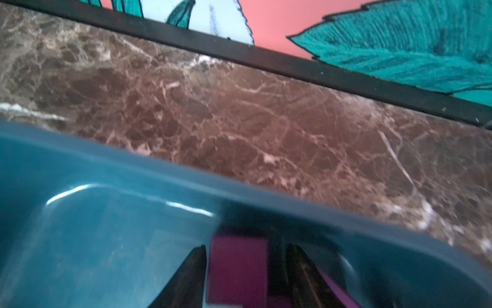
Question: How far off are the gripper fingertips from the dark blue-grey storage bin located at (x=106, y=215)? [mm] No need to be exact.
Answer: approx 94 millimeters

